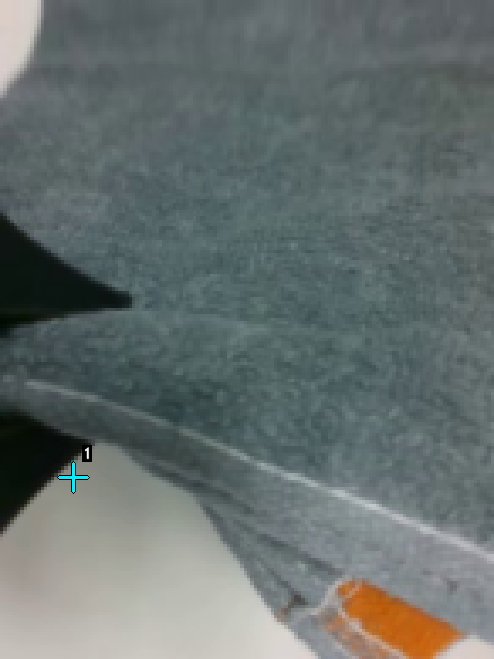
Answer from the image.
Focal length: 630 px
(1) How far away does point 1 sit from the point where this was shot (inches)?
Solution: 11 inches.
